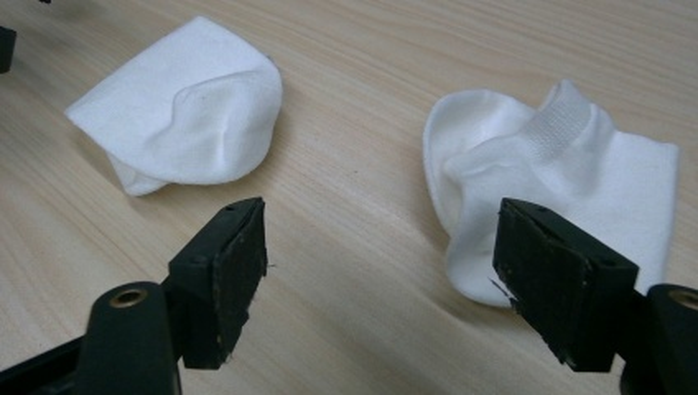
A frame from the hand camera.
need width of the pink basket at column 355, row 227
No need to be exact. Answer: No pink basket in this image
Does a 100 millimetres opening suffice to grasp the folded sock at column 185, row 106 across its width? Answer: Yes
